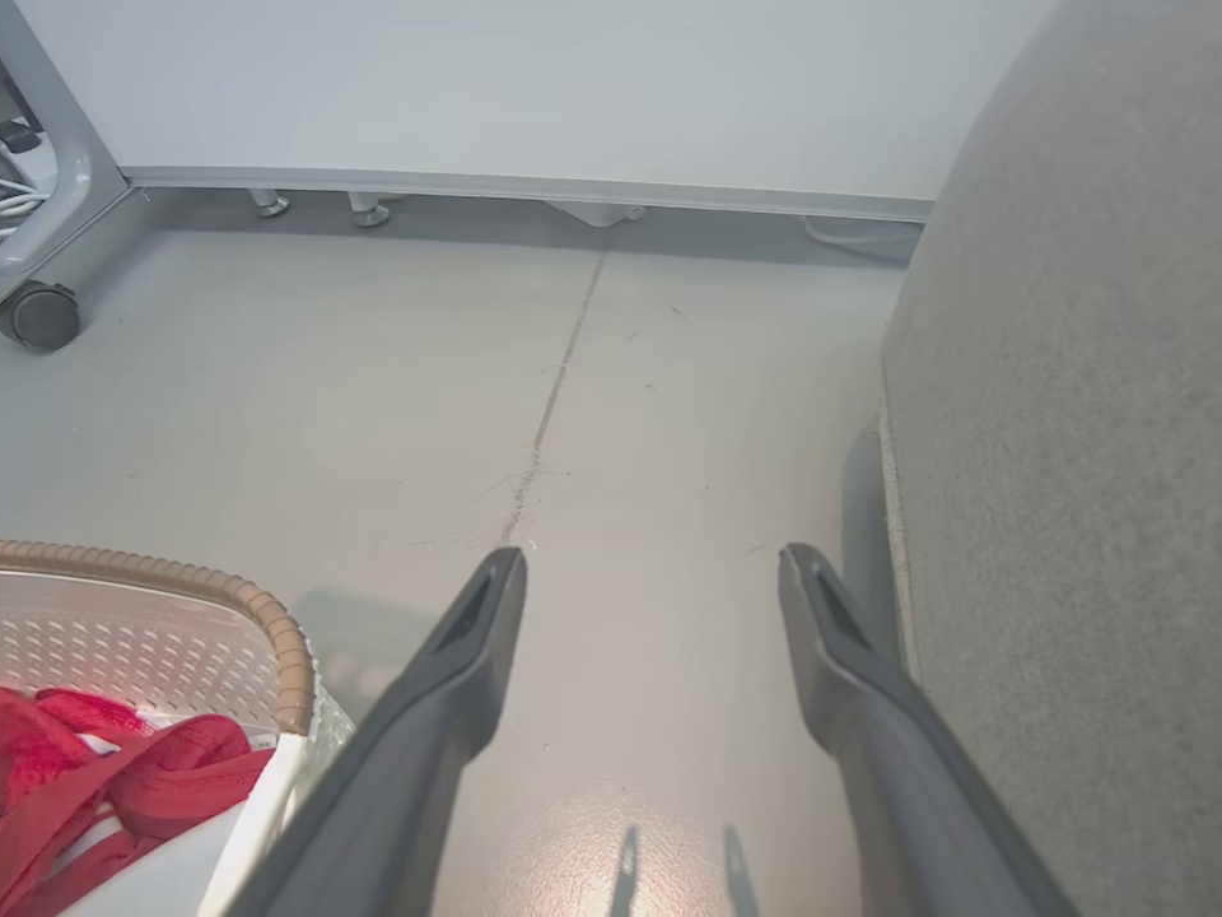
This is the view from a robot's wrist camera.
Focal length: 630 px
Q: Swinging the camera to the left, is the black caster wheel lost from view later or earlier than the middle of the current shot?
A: later
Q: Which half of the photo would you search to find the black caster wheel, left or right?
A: left
